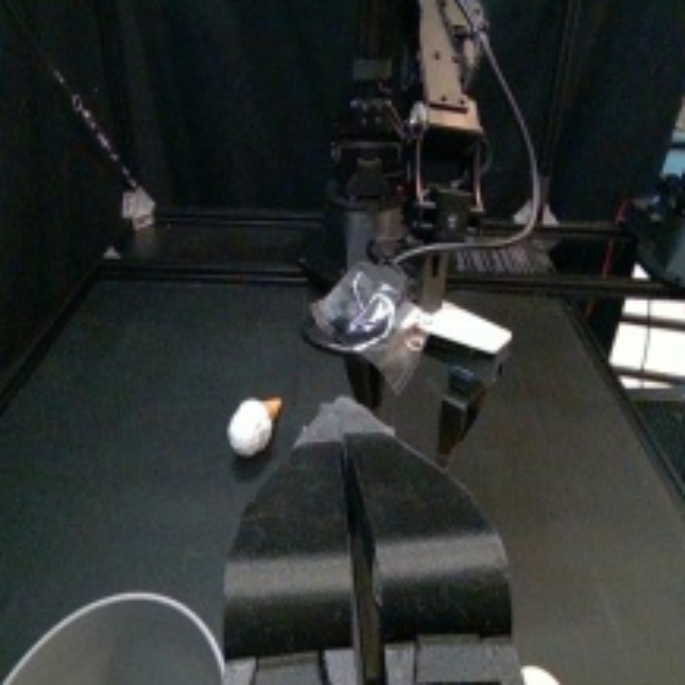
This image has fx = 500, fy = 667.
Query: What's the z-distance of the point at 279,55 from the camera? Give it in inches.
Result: 36.3 in
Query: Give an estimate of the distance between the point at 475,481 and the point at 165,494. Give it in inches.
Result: 12.6 in
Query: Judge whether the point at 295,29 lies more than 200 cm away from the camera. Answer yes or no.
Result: no
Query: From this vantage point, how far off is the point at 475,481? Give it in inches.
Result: 20.8 in
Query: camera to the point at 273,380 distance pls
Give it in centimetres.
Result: 61.3 cm
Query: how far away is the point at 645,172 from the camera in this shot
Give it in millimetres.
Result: 952 mm
